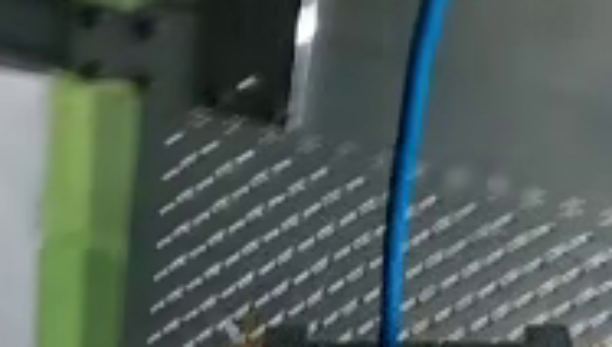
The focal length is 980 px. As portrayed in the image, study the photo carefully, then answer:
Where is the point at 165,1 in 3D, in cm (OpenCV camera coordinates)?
(-7.0, -8.6, 51.8)

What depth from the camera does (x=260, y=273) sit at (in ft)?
1.78

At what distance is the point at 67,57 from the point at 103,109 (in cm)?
3.3

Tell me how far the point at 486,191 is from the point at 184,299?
0.599 feet

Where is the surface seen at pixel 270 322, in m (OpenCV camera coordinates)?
(-0.020, 0.083, 0.549)

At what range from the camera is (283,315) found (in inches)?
21.49

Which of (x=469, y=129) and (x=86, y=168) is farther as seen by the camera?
(x=86, y=168)

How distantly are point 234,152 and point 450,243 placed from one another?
12.4 cm

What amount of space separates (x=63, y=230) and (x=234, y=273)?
3.98 inches

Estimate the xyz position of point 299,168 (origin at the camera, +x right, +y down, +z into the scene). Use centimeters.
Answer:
(-0.3, -0.2, 52.1)

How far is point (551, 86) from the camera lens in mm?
474

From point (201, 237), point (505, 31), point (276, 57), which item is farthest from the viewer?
point (201, 237)

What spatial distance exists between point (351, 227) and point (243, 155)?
69 mm

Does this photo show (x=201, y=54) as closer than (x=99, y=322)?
Yes

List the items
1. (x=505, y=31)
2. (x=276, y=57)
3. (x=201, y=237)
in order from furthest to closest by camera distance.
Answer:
(x=201, y=237) > (x=276, y=57) > (x=505, y=31)

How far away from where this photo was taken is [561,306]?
0.50 metres

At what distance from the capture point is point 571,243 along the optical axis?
1.608 feet

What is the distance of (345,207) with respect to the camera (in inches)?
20.44

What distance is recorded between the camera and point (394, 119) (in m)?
0.50

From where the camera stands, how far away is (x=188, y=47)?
0.52 meters

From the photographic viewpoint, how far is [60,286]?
1.905 feet

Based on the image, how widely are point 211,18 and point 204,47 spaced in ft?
0.05

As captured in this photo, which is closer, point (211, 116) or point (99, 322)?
point (211, 116)
